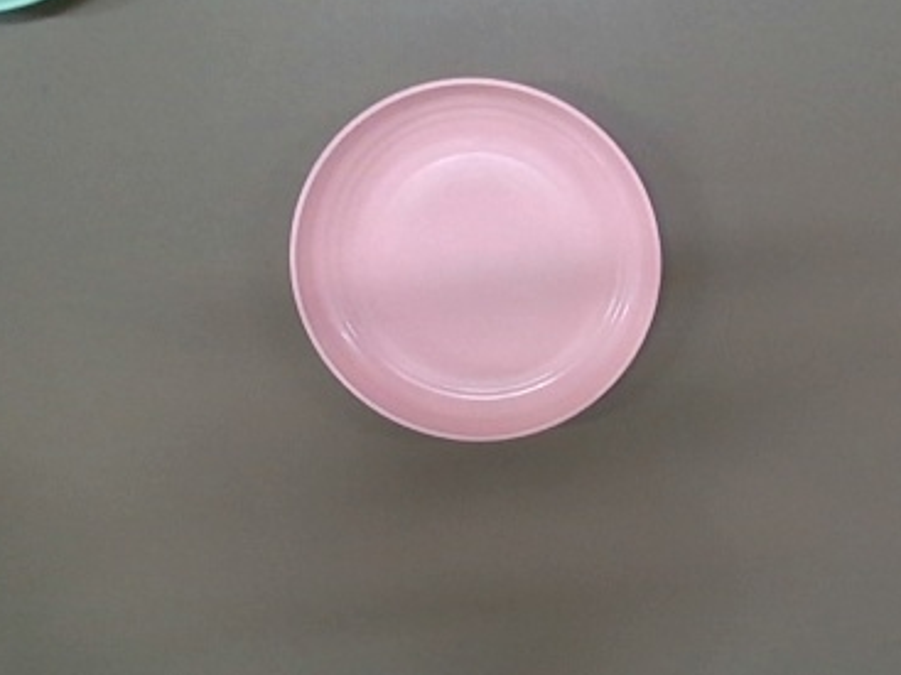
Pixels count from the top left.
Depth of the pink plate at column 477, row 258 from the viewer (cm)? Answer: 52.9 centimeters.
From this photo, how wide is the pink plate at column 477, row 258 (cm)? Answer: 19.9 centimeters.
